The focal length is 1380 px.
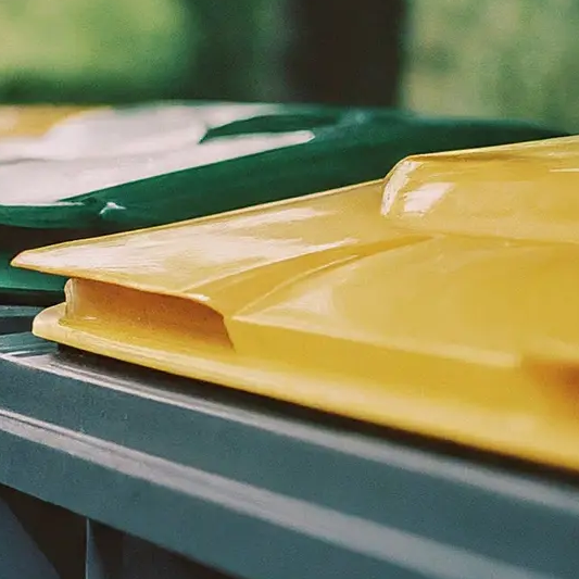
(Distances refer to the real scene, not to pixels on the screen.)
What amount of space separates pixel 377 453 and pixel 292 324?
0.17 metres

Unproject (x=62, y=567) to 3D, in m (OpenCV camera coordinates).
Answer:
(-0.24, 0.30, 1.52)

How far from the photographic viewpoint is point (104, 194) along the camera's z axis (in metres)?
1.66

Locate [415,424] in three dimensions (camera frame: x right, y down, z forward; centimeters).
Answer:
(9, 10, 102)

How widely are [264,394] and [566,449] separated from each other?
12.1 inches

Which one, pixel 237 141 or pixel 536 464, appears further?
pixel 237 141

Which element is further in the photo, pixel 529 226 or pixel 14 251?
pixel 14 251

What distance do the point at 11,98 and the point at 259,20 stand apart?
222 cm

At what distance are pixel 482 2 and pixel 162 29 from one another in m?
2.42

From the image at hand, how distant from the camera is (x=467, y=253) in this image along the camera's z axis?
46.0 inches

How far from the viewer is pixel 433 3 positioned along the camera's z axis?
1009 cm

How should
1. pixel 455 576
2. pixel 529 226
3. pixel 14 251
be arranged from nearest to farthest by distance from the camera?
pixel 455 576
pixel 529 226
pixel 14 251

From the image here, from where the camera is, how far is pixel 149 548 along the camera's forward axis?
4.29ft

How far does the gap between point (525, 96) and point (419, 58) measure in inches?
46.4

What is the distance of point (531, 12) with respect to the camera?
9.28 metres

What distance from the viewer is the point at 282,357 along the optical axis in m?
1.17

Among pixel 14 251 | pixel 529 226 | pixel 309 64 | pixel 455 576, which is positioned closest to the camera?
pixel 455 576

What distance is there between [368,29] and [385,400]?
3836mm

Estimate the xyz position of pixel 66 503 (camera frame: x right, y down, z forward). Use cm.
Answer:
(-21, 20, 131)

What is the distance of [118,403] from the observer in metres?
1.26

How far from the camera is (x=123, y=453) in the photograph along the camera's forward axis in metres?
1.25

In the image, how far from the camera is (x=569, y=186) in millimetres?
1160

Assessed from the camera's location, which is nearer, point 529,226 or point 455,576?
point 455,576
